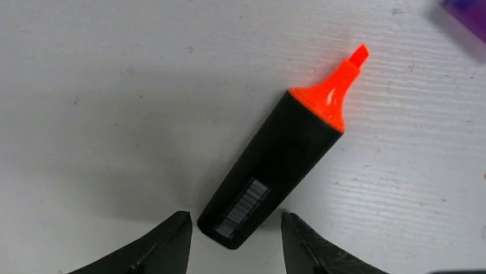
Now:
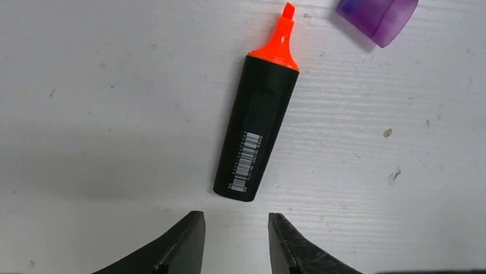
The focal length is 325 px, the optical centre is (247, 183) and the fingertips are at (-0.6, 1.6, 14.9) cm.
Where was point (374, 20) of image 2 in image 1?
out of view
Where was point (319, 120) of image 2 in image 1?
[396, 151]
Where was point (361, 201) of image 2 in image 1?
[439, 253]
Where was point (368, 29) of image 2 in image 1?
out of view
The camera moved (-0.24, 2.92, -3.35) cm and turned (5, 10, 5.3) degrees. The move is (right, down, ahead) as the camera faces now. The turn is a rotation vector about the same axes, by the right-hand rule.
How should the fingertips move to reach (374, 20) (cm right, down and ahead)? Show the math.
In image 1: out of view, so can't triangulate
Depth by eye ≈ 15.4 cm
Right of the camera = (x − centre x) × depth ÷ focal length = (374 − 247) × 15.4 ÷ 325 = 6.0 cm
Down from the camera = (y − centre y) × depth ÷ focal length = (20 − 183) × 15.4 ÷ 325 = -7.7 cm
Offset = (right, down, depth) − fingertips = (6.0, -7.7, 15.4) − (-0.6, 1.6, 14.9) = (6.6, -9.3, 0.5) cm
Between the fingers? no
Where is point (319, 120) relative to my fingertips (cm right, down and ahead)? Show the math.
In image 1: (396, 151)
Lens distortion: small
Without the rotation = (396, 151) rotated by (-5, -10, -5.3) degrees = (329, 170)
Disparity in y = 170 − 120 = 50 px
Pixels from centre = 170 − 183 = -13 px
Depth = (focal length × move down − pixels from centre × move ahead) ÷ disparity = (325 × 2.92 − (-13) × (-3.35)) ÷ 50 = (949 − 43.55) ÷ 50 = 905.45 ÷ 50 = 18.1 cm
Right of the camera = (x − centre x) × depth ÷ focal length = (319 − 247) × 18.1 ÷ 325 = 4.0 cm
Down from the camera = (y − centre y) × depth ÷ focal length = (120 − 183) × 18.1 ÷ 325 = -3.5 cm
Offset = (right, down, depth) − fingertips = (4.0, -3.5, 18.1) − (-0.6, 1.6, 14.9) = (4.6, -5.1, 3.2) cm
Between the fingers? no
